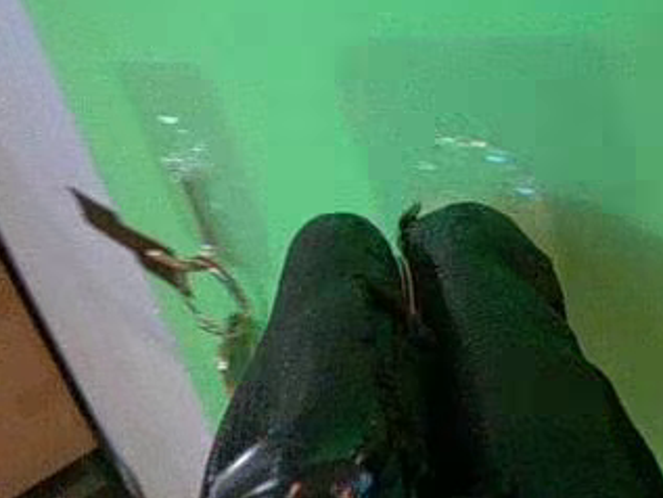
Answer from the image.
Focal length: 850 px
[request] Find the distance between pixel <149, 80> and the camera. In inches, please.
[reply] 8
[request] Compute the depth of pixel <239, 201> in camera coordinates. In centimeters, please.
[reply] 20
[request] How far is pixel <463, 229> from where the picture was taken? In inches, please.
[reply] 4
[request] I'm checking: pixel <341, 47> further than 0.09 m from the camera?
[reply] Yes.
